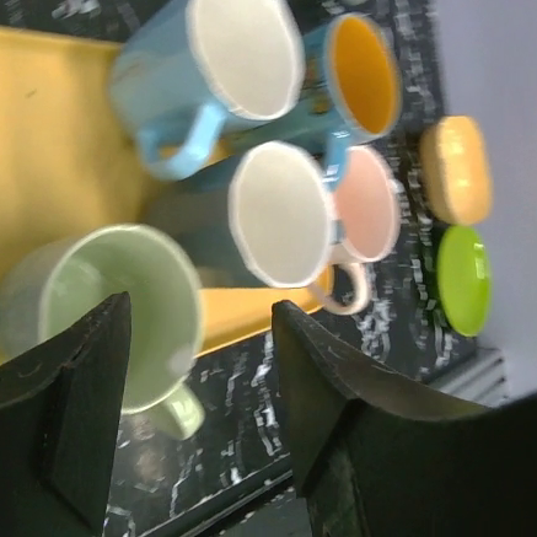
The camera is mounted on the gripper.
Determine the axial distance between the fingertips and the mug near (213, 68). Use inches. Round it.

~6 inches

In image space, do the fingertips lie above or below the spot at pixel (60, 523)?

Above

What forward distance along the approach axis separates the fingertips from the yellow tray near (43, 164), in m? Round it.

~0.14 metres

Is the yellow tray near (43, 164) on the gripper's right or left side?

Left

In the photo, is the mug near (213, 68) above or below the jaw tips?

Above

